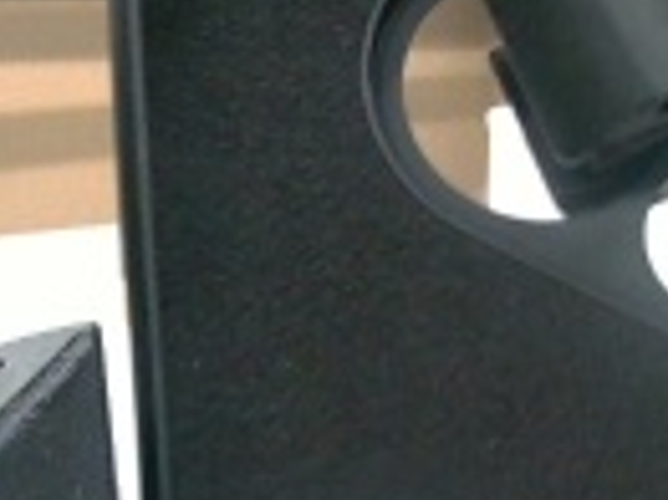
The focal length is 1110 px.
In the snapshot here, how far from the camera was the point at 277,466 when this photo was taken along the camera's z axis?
92 millimetres

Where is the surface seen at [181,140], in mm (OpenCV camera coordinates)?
(-13, -10, 104)

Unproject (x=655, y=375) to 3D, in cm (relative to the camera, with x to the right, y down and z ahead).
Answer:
(2.9, 1.1, 9.6)

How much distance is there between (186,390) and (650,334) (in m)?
0.04

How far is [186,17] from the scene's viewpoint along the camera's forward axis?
109 mm

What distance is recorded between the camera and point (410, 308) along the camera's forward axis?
0.10 m

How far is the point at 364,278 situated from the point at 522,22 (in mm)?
33

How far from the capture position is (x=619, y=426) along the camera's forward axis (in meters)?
0.09

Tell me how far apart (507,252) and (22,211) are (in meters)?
1.52

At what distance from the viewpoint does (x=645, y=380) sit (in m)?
0.10

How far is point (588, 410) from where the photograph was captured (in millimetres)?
94

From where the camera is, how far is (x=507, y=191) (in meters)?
0.39

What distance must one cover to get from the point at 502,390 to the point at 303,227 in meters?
0.02

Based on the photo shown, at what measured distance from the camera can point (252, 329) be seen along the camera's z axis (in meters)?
0.10

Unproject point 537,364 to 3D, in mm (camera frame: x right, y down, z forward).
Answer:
(18, 10, 96)

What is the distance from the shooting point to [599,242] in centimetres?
10.5

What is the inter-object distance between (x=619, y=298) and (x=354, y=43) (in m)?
0.04
